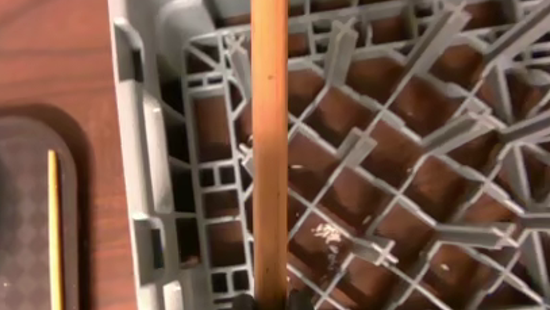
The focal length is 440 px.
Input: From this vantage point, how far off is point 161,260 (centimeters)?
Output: roughly 21.0 cm
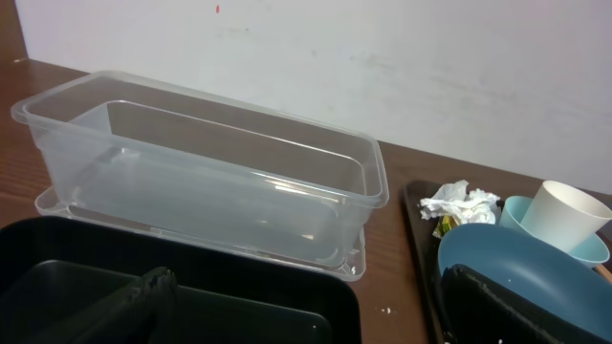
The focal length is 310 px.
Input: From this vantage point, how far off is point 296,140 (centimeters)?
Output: roughly 39.4 cm
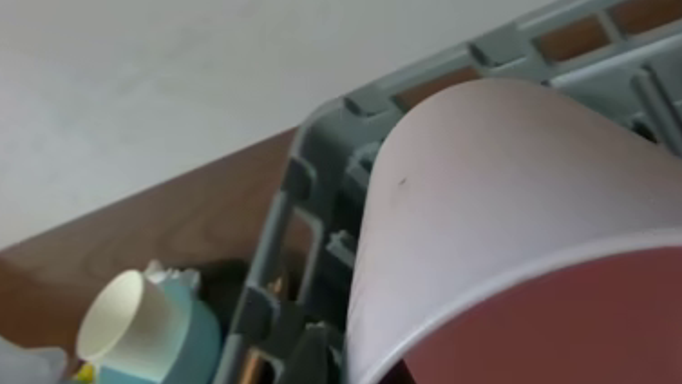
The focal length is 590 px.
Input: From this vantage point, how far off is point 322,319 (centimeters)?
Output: roughly 36.9 cm
